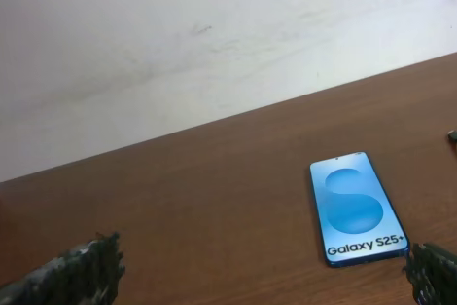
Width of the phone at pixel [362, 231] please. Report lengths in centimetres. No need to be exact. ~7 cm.
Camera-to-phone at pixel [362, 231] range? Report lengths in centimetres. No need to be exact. ~30 cm.
